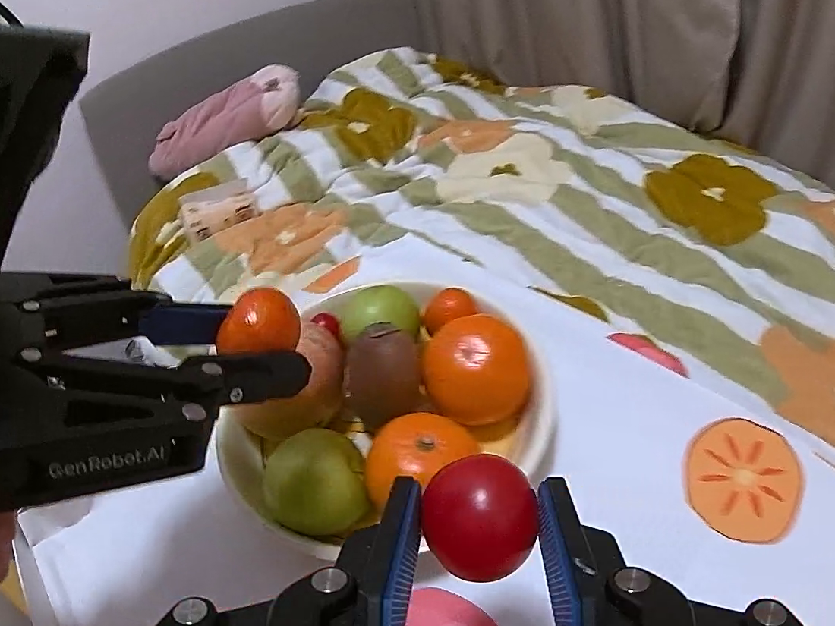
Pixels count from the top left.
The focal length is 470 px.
Prompt: I need the width of the tangerine at <475, 366>. Reply in plain English.
Response: Edge to edge, the tangerine at <475, 366> spans 5.7 centimetres.

Prompt: Which has the larger distance to the camera, the bowl or the tomato at <480, 503>? Reply in plain English.
Response: In this photo, of the bowl and the tomato at <480, 503>, the more distant one is the bowl.

Prompt: what depth is the tangerine at <475, 366> at
Reply in plain English.
Response: By my estimate, the tangerine at <475, 366> is 24.1 centimetres from the camera.

Prompt: Width across the tomato at <480, 503>, please. Reply in plain English.
Response: The span of the tomato at <480, 503> from edge to edge is 2.9 centimetres.

